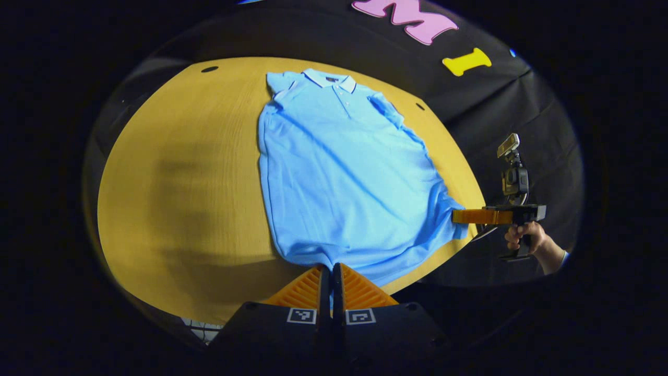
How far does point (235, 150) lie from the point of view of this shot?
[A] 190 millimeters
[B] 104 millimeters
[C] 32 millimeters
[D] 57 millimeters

A

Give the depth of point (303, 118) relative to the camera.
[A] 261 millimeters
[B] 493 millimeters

A

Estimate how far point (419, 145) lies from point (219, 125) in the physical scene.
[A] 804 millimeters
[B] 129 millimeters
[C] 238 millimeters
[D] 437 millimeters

D

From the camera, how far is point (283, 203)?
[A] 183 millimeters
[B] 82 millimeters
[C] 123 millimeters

A

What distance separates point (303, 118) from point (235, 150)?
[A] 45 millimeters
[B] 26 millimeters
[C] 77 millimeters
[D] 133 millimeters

D

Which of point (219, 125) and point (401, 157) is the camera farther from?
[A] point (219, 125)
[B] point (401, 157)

B

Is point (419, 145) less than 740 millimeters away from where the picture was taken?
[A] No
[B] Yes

B

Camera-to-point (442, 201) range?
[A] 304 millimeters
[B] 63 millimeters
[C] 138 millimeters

A

